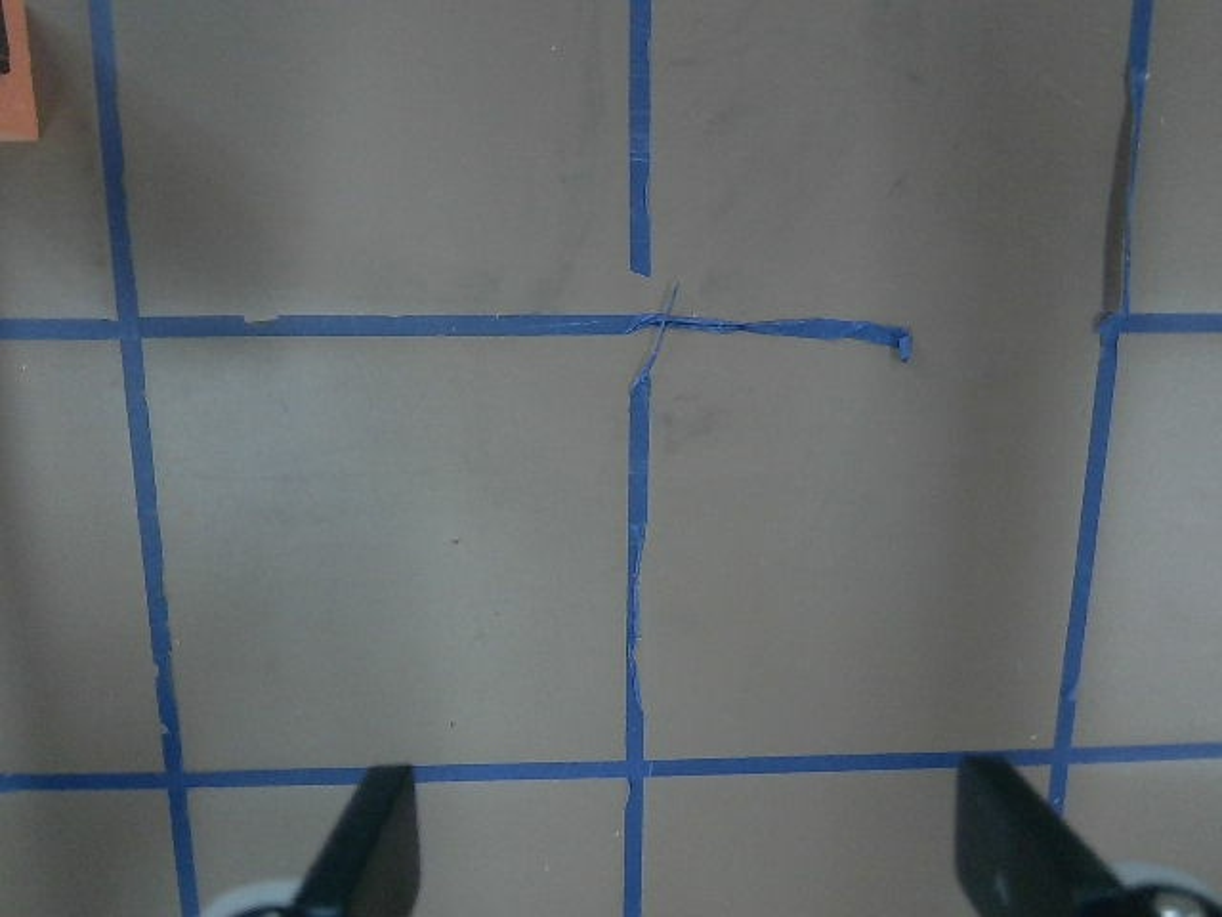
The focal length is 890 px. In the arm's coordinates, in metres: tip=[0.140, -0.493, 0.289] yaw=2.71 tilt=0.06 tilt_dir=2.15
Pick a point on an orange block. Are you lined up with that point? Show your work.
Orange block: at (20, 119)
Spot straight below the gripper: (612, 497)
Error right in the picture: about -0.256 m
Error up in the picture: about 0.183 m
Picture right, in the arm's axes = (cos(yaw), sin(yaw)) = (cos(2.71), sin(2.71)) = (-0.908, 0.418)
Picture up, in the arm's axes = (-sin(yaw), cos(yaw)) = (-0.418, -0.908)
Move = error right * picture right + error up * picture up = -0.256 * (-0.908, 0.418) + 0.183 * (-0.418, -0.908) = (0.156, -0.273) m
New position = tip + move = (0.140, -0.493) + (0.156, -0.273) = (0.296, -0.766) m
Distance to move = sqrt(0.156^2 + (-0.273)^2) = 0.314 m
Lined up (within 0.02 m)? 0.314 >= 0.02, so no
